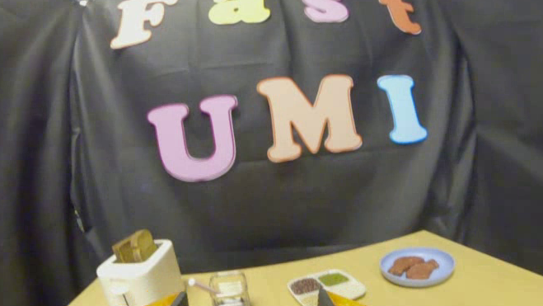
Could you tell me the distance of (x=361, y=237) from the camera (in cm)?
87.7

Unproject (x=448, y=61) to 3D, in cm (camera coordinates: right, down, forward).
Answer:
(75.4, -48.5, 92.0)

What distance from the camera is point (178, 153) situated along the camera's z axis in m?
0.828

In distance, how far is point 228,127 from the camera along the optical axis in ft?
2.793

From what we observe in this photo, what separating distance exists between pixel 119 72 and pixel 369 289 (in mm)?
1074

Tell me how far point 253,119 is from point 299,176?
25.9cm

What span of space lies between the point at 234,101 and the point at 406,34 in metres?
0.819

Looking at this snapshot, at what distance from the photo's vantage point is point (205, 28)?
0.866 m

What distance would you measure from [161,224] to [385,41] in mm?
1149

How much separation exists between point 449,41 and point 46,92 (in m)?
1.625

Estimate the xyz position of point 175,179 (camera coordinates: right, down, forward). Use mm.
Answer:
(-308, 91, 823)

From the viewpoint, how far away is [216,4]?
877 millimetres

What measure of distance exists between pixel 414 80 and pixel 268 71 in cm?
57.6

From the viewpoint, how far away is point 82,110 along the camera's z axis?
0.771 m

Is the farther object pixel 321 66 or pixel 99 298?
pixel 321 66

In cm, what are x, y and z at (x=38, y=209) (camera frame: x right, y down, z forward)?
(-75.5, 17.0, 61.4)

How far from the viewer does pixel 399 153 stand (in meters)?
0.911

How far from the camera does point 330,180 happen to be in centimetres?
87.8

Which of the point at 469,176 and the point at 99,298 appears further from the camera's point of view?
the point at 469,176

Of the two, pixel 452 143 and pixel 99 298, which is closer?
pixel 99 298

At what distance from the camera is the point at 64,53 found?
74.1 cm
